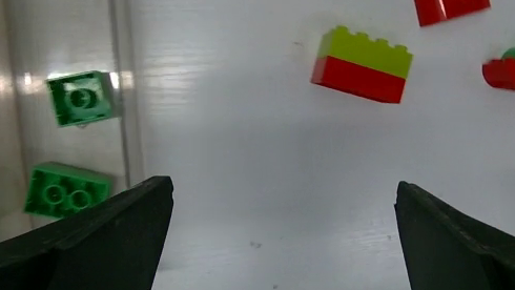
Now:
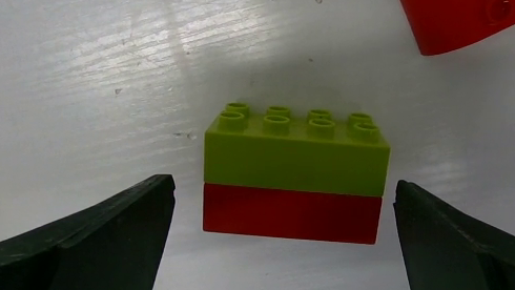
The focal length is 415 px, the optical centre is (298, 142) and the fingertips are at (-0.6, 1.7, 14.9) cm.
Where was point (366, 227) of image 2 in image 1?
[396, 93]
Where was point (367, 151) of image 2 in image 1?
[401, 54]
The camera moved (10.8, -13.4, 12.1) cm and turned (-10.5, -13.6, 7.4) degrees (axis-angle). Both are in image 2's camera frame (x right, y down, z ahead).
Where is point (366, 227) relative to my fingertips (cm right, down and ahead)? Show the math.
In image 1: (396, 93)
Lens distortion: small
Without the rotation = (396, 93) rotated by (10.5, 13.6, -7.4) degrees = (502, -16)
Disparity in y = -16 - 227 = -243 px
Pixels from centre = -16 - 142 = -158 px
Depth = (focal length × move down - pixels from centre × move ahead) / disparity = (415 × (-13.4) - (-158) × 12.1) / (-243) = (-5561 - (-1911.8)) / (-243) = -3649.2 / (-243) = 15.0 cm
Right of the camera = (x - centre x) × depth / focal length = (366 - 298) × 15.0 / 415 = 2.5 cm
Down from the camera = (y - centre y) × depth / focal length = (227 - 142) × 15.0 / 415 = 3.1 cm
From the fingertips = (right, down, depth) - fingertips = (2.5, 3.1, 15.0) - (-0.6, 1.7, 14.9) = (3.1, 1.4, 0.1) cm
Between the fingers? maybe
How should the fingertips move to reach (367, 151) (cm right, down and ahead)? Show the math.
In image 1: (401, 54)
Lens distortion: small
Without the rotation = (401, 54) rotated by (10.5, 13.6, -7.4) degrees = (505, -65)
Disparity in y = -65 - 151 = -216 px
Pixels from centre = -65 - 142 = -207 px
Depth = (focal length × move down - pixels from centre × move ahead) / disparity = (415 × (-13.4) - (-207) × 12.1) / (-216) = (-5561 - (-2504.7)) / (-216) = -3056.3 / (-216) = 14.1 cm
Right of the camera = (x - centre x) × depth / focal length = (367 - 298) × 14.1 / 415 = 2.3 cm
Down from the camera = (y - centre y) × depth / focal length = (151 - 142) × 14.1 / 415 = 0.3 cm
From the fingertips = (right, down, depth) - fingertips = (2.3, 0.3, 14.1) - (-0.6, 1.7, 14.9) = (2.9, -1.4, -0.8) cm
Between the fingers? maybe
